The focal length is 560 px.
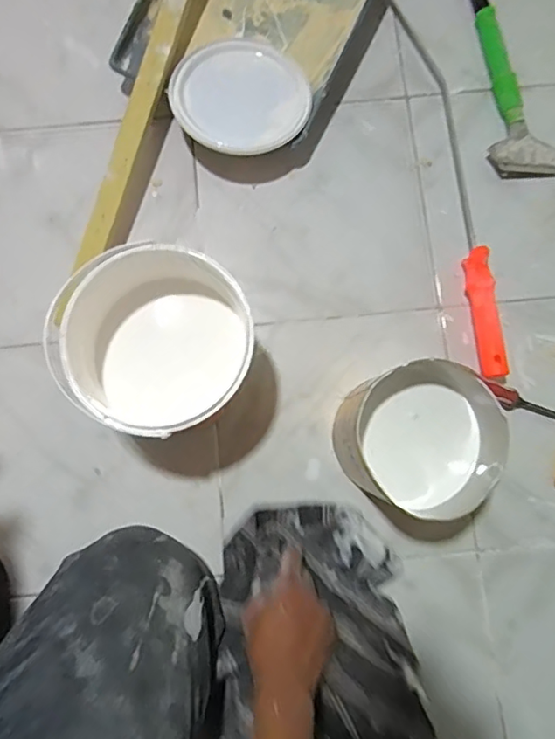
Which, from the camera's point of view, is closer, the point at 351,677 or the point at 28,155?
the point at 351,677

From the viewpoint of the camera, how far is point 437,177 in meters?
0.749

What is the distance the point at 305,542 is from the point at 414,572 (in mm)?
148

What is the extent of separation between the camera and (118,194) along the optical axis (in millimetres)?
666

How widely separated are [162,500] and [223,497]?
7.5 centimetres

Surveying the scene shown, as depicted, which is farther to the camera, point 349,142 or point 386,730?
point 349,142

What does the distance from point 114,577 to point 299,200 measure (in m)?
0.509

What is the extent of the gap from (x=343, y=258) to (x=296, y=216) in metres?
0.086

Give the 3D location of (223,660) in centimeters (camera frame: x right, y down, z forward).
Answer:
(-5.8, 30.5, 60.7)

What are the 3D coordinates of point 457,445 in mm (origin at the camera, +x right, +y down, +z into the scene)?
(195, 81, 625)

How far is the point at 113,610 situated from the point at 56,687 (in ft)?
0.230

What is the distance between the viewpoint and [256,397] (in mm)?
714

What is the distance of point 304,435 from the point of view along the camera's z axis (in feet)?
2.309

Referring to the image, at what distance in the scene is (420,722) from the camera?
623 millimetres

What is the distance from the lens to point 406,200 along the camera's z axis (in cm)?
74.6

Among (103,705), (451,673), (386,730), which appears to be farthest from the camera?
(451,673)

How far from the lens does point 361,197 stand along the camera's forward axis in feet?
2.436

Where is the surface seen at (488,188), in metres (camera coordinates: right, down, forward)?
(0.287, -0.249, 0.762)

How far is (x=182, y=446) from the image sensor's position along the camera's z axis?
27.69 inches

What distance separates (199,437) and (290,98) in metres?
0.450

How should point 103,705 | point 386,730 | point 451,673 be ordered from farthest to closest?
point 451,673
point 386,730
point 103,705

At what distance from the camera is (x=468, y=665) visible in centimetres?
69.2

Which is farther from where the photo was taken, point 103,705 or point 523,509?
point 523,509
